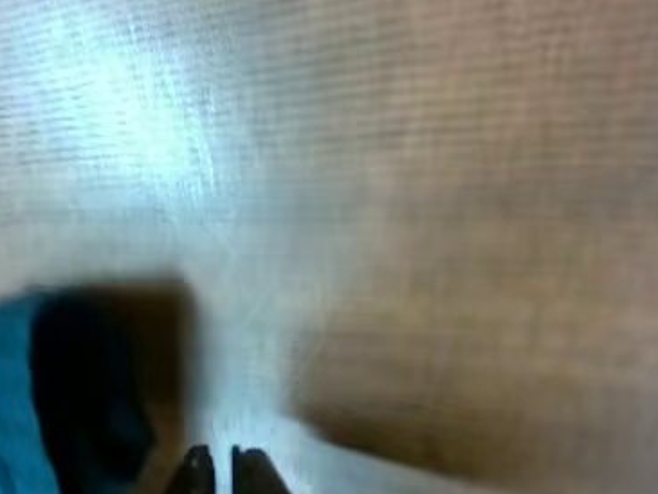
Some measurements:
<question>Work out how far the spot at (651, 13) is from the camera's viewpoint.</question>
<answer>3.0 in.</answer>
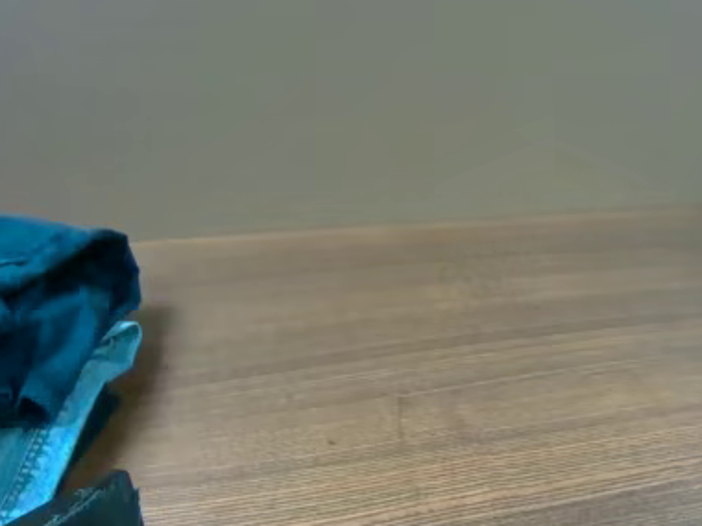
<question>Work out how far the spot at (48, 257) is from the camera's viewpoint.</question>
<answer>14.9 in.</answer>
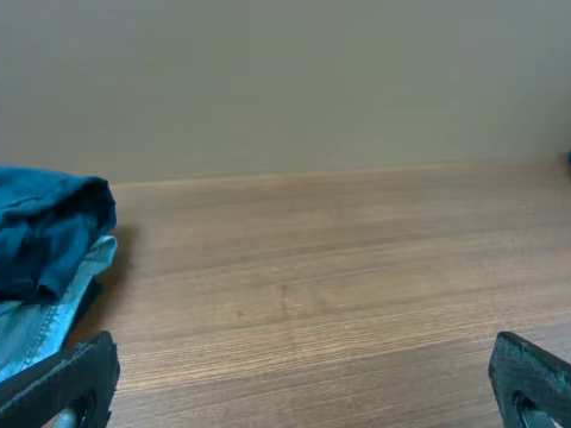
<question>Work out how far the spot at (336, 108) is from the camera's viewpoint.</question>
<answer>23.5 in.</answer>
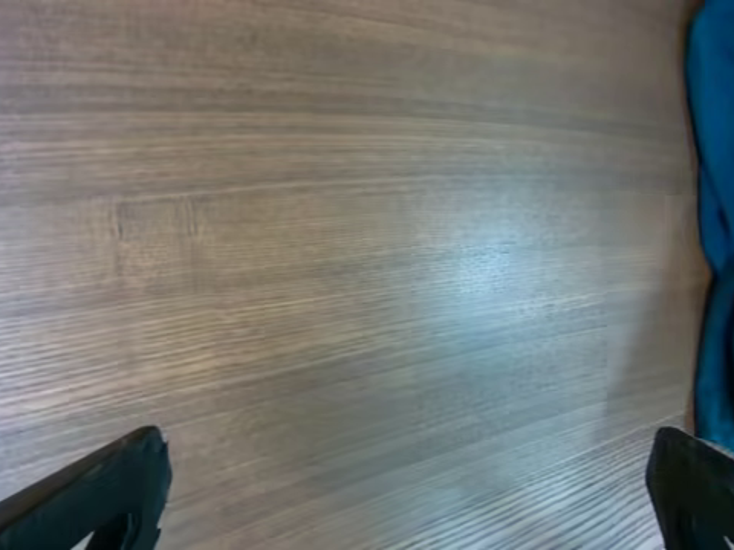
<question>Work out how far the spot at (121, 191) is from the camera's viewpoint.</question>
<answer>10.4 in.</answer>
